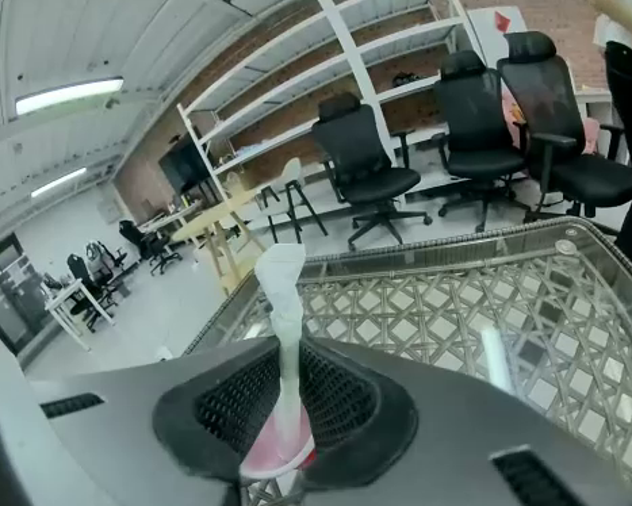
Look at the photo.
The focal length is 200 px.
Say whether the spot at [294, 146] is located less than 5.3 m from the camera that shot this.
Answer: Yes.
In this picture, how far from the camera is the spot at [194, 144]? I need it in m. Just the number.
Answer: 2.30
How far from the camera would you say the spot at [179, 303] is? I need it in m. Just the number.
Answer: 1.92
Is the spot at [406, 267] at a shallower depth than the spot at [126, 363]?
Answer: Yes.
